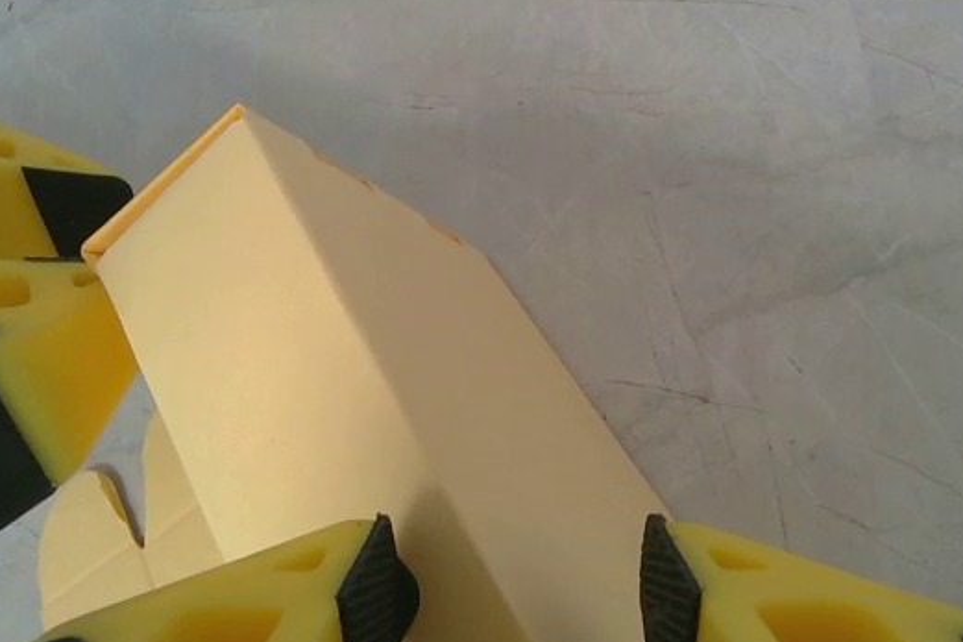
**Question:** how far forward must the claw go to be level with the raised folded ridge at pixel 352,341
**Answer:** 2.4 centimetres

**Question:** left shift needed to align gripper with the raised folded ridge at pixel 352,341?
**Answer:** yep

